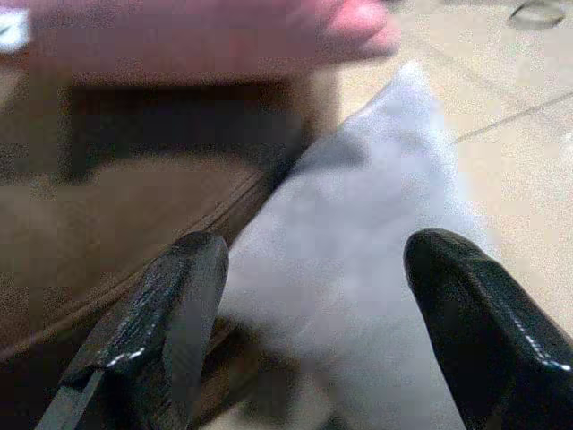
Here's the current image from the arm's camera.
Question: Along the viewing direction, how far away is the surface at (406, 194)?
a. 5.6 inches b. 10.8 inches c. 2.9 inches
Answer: b

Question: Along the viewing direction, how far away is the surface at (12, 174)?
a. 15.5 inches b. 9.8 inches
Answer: b

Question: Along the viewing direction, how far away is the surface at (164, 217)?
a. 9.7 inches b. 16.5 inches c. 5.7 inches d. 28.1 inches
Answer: a

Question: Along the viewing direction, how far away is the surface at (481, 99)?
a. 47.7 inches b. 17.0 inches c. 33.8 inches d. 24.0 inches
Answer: c

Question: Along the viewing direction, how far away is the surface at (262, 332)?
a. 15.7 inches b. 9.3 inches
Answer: b

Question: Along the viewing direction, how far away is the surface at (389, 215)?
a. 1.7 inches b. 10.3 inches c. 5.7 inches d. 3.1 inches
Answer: b

